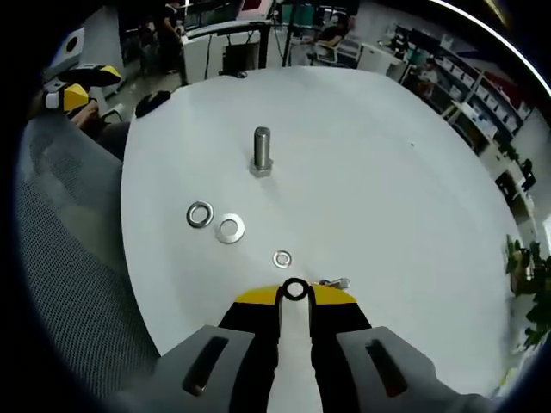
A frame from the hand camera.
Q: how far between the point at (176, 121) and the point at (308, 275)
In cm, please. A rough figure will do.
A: roughly 37 centimeters
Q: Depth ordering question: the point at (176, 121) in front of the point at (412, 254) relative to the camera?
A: no
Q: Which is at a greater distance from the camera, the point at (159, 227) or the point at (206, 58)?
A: the point at (206, 58)
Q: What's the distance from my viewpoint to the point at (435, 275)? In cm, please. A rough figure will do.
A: roughly 20 centimeters
